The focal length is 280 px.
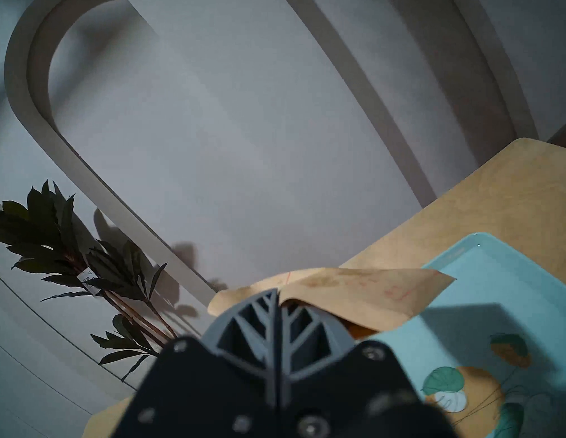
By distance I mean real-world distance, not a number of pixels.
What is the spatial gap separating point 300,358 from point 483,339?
0.249m

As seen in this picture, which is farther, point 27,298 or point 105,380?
point 105,380

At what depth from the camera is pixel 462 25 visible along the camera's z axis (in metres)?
1.255

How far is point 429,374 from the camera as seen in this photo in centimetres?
24.4

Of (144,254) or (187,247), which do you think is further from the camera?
(187,247)

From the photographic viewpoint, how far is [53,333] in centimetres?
180.0

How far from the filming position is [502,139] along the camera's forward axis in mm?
1501

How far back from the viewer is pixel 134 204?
150.2 centimetres

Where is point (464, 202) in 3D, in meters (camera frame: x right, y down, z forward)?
(0.270, -0.024, 0.386)

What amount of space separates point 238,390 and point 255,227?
1543mm

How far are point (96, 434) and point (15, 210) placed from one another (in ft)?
3.189

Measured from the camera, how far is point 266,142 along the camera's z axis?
1.259m

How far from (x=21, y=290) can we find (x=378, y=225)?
2.495 metres

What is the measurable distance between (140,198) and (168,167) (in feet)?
0.835

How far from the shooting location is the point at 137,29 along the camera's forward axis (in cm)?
117.0

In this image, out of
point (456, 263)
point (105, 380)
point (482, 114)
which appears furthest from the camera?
point (105, 380)

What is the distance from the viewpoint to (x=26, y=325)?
163.7 centimetres

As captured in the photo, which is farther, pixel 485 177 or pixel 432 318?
pixel 485 177

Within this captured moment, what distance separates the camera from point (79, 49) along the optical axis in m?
1.172

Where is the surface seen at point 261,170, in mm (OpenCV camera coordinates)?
(-116, -262, 1462)

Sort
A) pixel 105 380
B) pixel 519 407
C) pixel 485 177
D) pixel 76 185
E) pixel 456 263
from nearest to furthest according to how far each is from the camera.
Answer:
pixel 519 407, pixel 456 263, pixel 485 177, pixel 76 185, pixel 105 380

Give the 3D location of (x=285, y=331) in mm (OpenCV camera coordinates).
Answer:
(1, 40, 94)

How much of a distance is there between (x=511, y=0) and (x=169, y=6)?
1680mm
